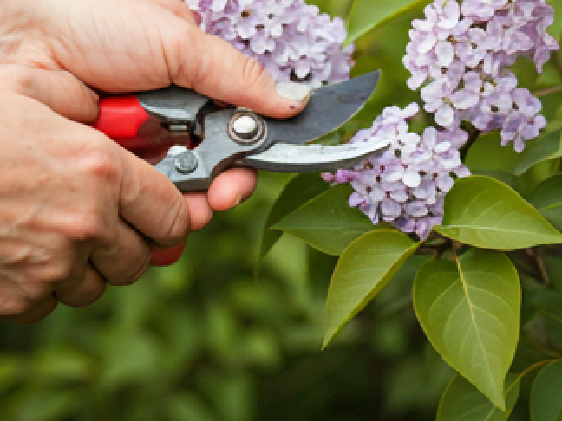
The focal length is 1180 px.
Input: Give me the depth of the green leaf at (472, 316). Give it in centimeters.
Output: 39.2
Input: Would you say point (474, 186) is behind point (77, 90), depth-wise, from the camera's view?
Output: No
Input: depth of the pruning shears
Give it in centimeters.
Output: 46.9
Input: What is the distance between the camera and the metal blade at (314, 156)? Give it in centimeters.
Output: 44.4
